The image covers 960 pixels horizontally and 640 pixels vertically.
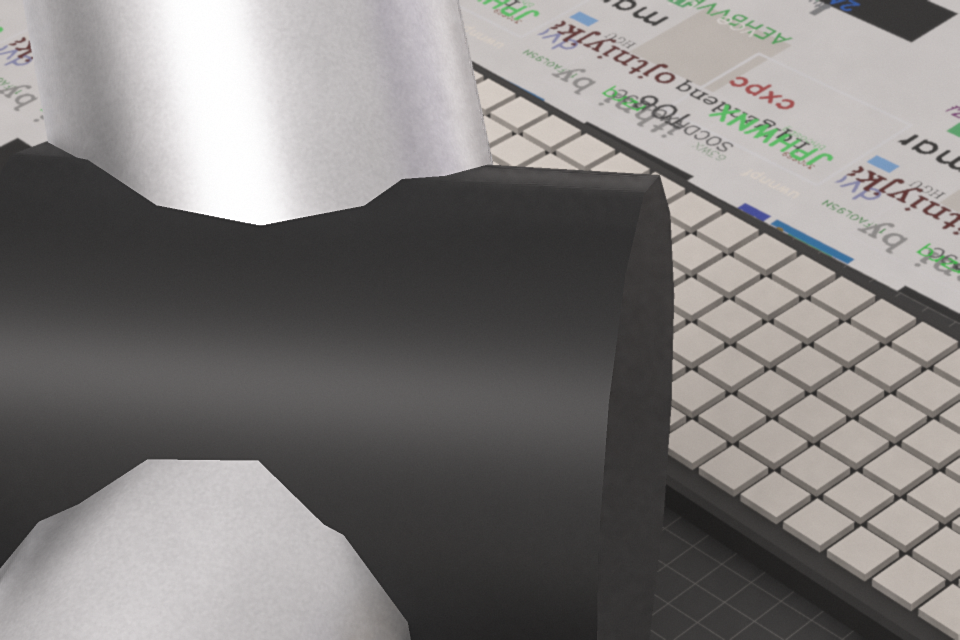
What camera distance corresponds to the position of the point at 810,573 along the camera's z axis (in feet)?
2.86

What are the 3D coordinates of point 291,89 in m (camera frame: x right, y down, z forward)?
(-0.030, -0.036, 0.435)

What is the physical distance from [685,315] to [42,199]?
21.98 inches

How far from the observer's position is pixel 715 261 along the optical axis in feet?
3.29

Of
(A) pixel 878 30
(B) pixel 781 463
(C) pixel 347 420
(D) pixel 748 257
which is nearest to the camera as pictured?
(C) pixel 347 420

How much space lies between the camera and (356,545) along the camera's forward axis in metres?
0.41

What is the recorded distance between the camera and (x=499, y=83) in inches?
43.58

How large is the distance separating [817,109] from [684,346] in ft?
5.30

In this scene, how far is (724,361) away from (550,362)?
549 millimetres

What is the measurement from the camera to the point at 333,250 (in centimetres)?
42.3

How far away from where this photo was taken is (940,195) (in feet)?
7.96

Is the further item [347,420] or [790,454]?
[790,454]

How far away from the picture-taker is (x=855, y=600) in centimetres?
86.0

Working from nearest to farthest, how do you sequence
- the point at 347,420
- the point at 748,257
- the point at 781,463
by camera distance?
the point at 347,420 < the point at 781,463 < the point at 748,257

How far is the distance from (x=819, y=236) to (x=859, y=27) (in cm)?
34.9

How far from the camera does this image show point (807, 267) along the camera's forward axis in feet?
3.26

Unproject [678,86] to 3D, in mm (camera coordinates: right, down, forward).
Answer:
(186, -219, 2587)

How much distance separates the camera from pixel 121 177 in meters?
0.44

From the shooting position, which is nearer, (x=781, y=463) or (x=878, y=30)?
(x=781, y=463)

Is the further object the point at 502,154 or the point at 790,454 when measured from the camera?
the point at 502,154

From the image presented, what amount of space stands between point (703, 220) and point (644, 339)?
57.9 centimetres

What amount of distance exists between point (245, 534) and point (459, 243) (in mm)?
56

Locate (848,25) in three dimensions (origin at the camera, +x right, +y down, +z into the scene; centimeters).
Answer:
(35.5, -28.4, 265.9)
